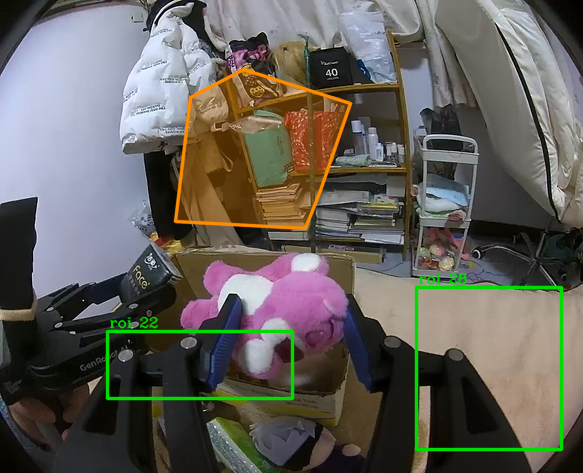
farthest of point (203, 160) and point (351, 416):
point (203, 160)
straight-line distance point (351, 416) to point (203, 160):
1.085 m
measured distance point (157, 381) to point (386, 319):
0.281 m
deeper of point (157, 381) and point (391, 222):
point (391, 222)
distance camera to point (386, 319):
0.271 m
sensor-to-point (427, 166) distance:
0.776 m
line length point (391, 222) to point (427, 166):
0.298 m
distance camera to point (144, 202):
1.055 m
